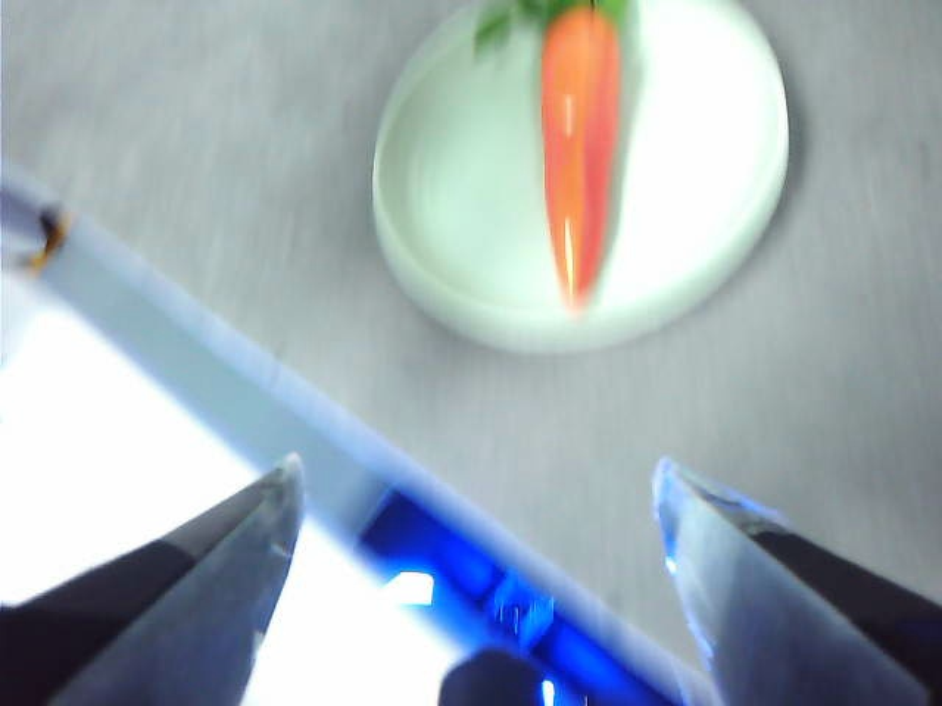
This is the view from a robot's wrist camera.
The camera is 12.0 in above the table.
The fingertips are 6.9 in off the table.
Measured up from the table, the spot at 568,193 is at 1.1 in.
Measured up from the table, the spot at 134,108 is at 0.0 in.
